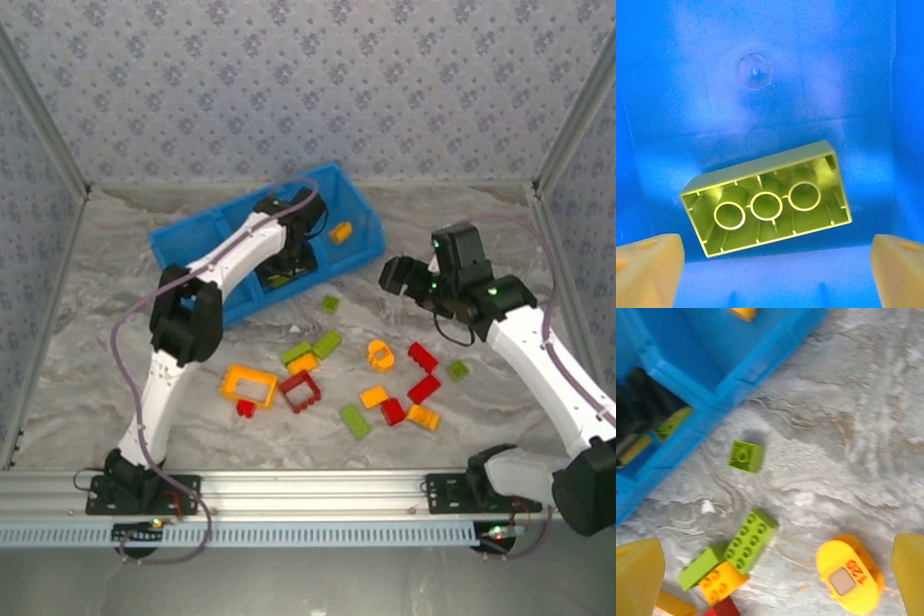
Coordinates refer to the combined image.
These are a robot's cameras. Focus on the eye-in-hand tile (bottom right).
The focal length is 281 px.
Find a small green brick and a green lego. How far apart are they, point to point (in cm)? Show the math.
Small green brick: pixel (746, 455), depth ~ 31.3 cm
Green lego: pixel (750, 538), depth ~ 29.6 cm
Gap across the image ~ 8.8 cm
Depth gap = 31.3 - 29.6 = 1.7 cm
Straight-line distance = sqrt(gap across the image**2 + depth gap**2) = sqrt(8.8**2 + 1.7**2) = 9.0 cm
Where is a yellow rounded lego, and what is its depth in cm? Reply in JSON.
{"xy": [849, 573], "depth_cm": 23.7}
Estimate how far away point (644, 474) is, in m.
0.335
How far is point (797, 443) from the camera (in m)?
0.308
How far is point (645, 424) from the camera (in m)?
0.256
